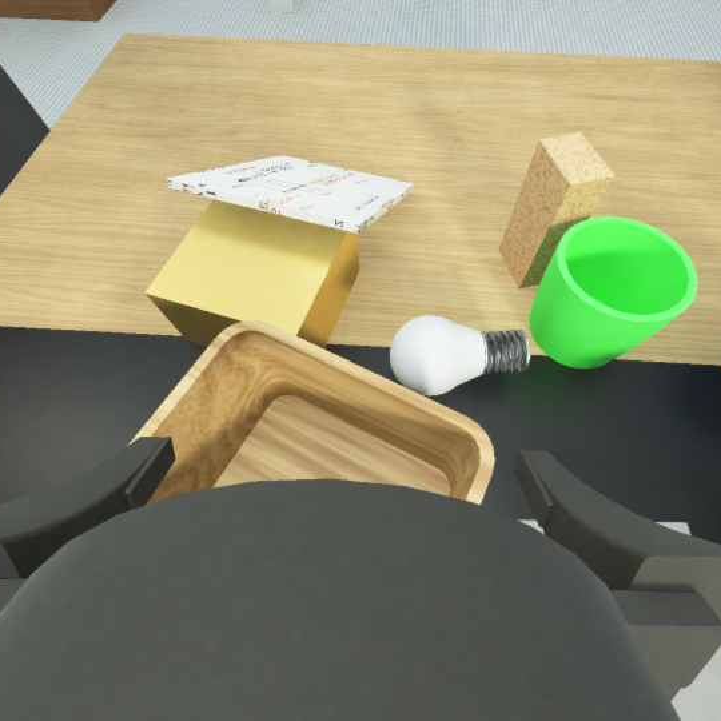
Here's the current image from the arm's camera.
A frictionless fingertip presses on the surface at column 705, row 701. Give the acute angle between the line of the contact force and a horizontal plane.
90 degrees.
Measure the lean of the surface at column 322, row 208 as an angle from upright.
62 degrees.
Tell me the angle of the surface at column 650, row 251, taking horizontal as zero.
88 degrees.
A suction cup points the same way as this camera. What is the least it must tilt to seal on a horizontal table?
27 degrees.
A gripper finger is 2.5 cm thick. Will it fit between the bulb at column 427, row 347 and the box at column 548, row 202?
Yes.
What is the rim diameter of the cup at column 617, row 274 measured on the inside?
6.3 cm.
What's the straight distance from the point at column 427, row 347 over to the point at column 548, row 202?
11.2 cm.
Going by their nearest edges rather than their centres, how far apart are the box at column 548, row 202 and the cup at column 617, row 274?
0.5 cm.
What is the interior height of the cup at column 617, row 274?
5.9 cm.
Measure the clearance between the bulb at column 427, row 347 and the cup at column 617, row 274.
1.8 cm.
